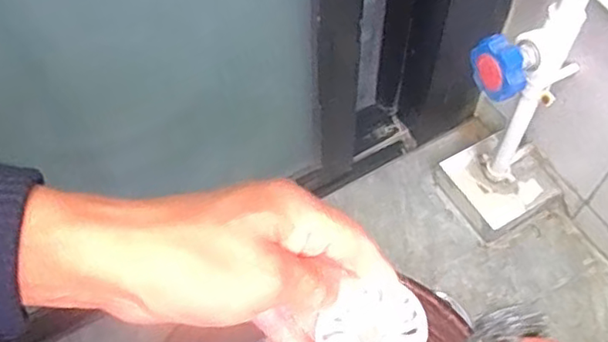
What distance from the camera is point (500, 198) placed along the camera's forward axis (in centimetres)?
69.1

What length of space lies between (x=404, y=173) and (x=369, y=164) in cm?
4.5

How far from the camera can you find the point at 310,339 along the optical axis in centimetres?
32.3

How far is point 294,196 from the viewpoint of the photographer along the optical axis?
28.1cm

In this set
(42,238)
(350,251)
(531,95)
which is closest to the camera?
(42,238)

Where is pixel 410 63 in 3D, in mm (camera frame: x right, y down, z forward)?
(119, -120, 681)

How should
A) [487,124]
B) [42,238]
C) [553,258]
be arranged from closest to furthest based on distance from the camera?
[42,238], [553,258], [487,124]

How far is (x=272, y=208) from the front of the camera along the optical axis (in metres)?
0.270

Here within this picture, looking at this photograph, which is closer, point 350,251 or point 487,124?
point 350,251

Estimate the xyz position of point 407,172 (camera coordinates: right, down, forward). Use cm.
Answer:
(12.9, 0.2, 75.4)

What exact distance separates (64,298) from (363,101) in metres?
0.523

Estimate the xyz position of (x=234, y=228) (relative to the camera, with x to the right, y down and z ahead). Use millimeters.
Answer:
(-30, 25, 261)

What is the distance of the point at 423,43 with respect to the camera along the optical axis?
2.147 ft

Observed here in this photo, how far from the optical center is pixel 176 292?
25.4 centimetres

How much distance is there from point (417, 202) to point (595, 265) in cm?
21.4

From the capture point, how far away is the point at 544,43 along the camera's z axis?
1.719 ft

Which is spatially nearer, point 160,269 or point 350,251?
point 160,269

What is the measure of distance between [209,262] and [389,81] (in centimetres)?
50.6

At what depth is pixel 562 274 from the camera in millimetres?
684

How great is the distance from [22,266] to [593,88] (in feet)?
1.773

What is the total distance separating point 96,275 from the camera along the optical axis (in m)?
0.251

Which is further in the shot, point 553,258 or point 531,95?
point 553,258

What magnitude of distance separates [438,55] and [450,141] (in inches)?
6.24
